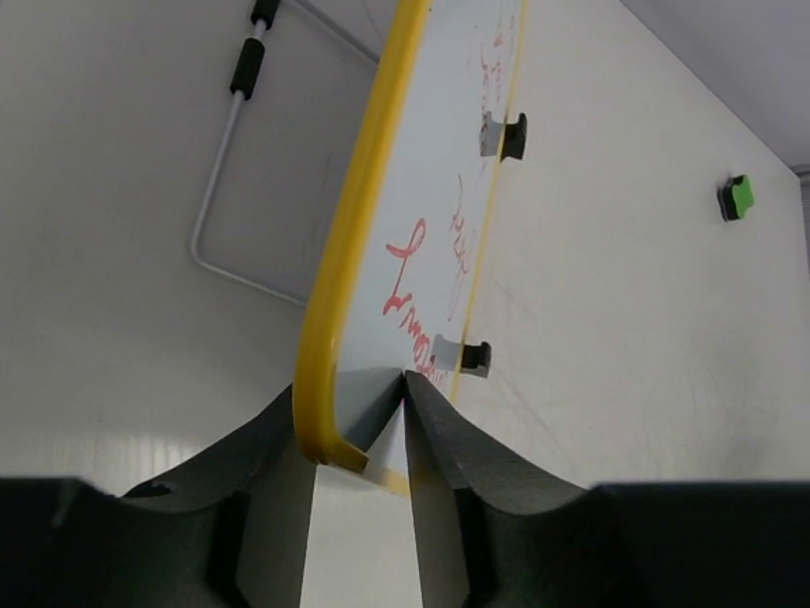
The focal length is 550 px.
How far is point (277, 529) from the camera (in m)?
0.089
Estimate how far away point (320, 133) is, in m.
0.281
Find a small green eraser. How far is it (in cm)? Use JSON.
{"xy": [738, 197], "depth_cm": 64.2}
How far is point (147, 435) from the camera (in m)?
0.216
